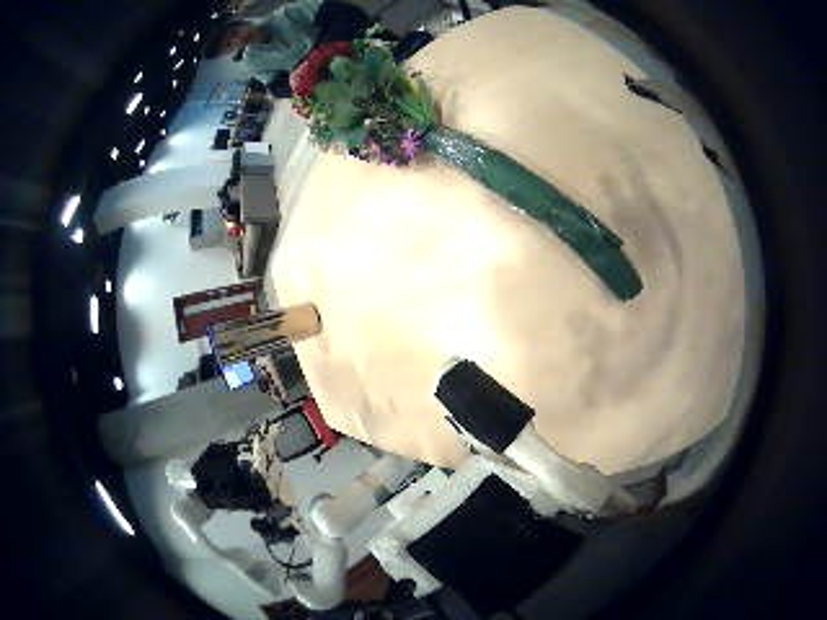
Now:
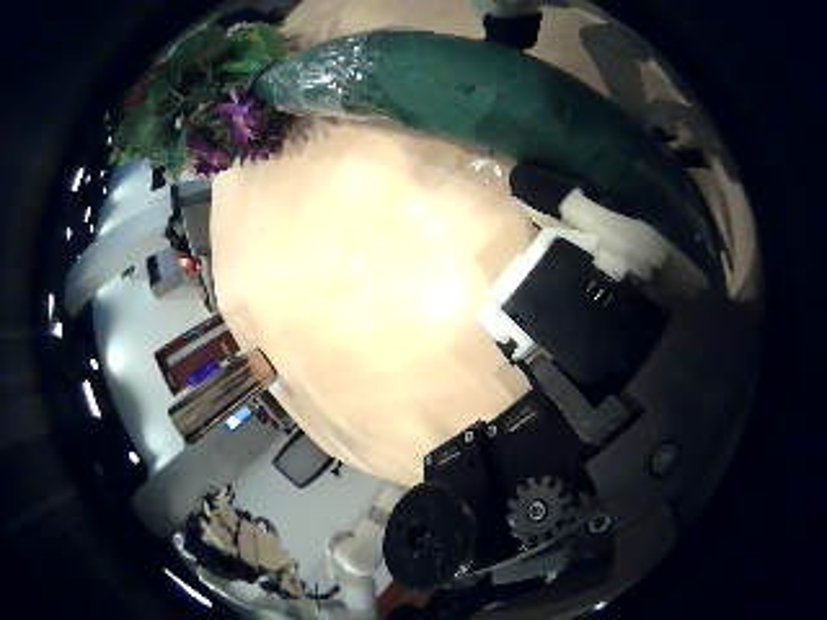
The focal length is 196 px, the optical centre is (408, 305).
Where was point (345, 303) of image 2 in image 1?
[426, 263]
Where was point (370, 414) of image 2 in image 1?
[409, 355]
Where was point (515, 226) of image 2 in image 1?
[523, 234]
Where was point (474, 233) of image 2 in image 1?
[506, 235]
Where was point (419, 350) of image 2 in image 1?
[466, 294]
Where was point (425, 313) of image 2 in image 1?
[475, 272]
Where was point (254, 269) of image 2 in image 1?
[348, 236]
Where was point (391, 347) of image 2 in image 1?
[449, 292]
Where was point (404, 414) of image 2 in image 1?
[439, 350]
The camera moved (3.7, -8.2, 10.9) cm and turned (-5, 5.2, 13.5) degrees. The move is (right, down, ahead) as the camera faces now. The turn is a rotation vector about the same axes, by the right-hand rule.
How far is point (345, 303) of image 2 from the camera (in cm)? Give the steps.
Same point in image 1: (426, 263)
Lens distortion: small
Without the rotation = (426, 263) rotated by (5, -5.2, -13.5) degrees = (396, 244)
Parallax in y = 244 - 303 = -59 px
Pixels from centre = 244 - 305 = -61 px
Depth = (focal length × move down - pixels from centre × move ahead) / parallax = (196 × (-8.2) - (-61) × 10.9) / (-59) = (-1607.2 - (-664.9)) / (-59) = -942.3 / (-59) = 16.0 cm
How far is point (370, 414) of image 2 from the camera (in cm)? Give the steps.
Same point in image 1: (409, 355)
Lens distortion: too large to triangulate
Depth ≈ 23.1 cm
